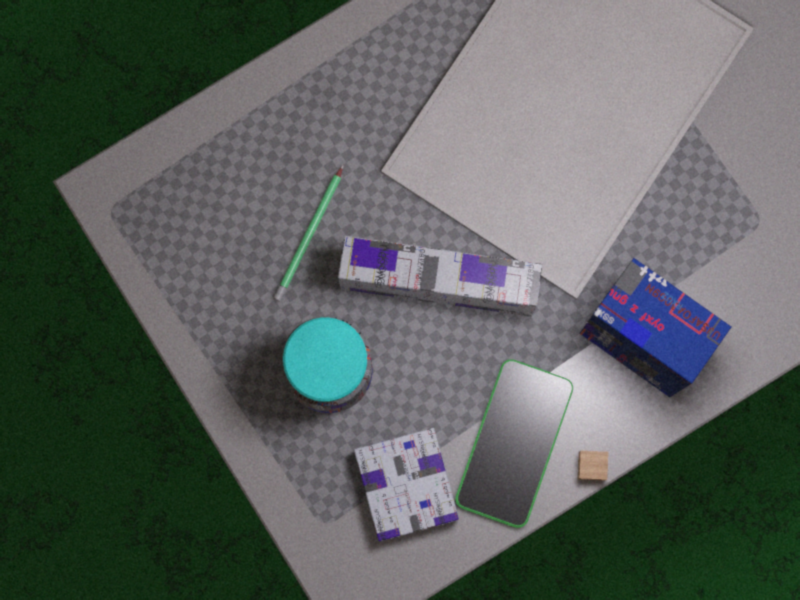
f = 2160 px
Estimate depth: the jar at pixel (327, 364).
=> That's 1.85m.
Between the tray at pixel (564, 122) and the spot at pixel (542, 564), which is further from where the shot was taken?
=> The spot at pixel (542, 564) is deeper.
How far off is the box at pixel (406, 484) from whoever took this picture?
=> It's 1.93m away.
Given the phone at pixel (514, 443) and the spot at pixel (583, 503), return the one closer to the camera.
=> The phone at pixel (514, 443), I think.
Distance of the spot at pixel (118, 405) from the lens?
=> The camera is 2.76m from the spot at pixel (118, 405).
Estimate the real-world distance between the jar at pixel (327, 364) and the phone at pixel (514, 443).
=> Close to 0.21m.
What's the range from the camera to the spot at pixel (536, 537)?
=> I'd say 2.74m.
